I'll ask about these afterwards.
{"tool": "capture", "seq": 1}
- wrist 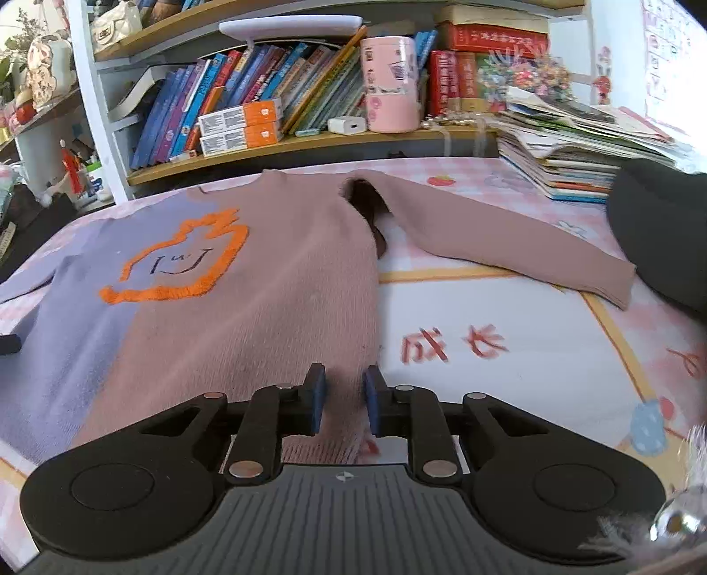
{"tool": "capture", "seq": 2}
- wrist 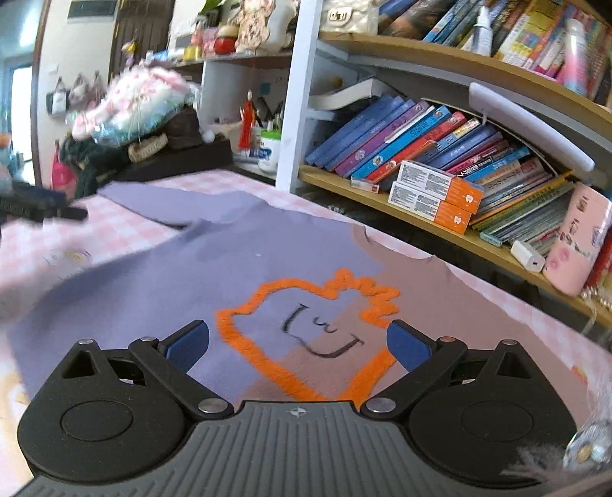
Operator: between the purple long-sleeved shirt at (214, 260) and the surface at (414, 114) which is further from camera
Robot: the surface at (414, 114)
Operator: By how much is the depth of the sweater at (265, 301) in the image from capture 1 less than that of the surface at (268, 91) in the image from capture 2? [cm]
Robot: 67.4cm
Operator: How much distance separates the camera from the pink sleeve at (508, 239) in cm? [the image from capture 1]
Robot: about 25.3cm
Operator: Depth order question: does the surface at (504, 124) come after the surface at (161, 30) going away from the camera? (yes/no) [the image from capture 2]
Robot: no
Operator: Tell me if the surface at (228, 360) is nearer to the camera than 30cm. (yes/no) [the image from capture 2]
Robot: yes
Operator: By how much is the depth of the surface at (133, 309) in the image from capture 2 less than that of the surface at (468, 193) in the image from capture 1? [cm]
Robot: 14.2cm
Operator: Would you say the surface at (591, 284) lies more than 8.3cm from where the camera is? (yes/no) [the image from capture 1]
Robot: yes
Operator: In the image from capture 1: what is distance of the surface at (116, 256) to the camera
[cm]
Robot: about 30.8cm
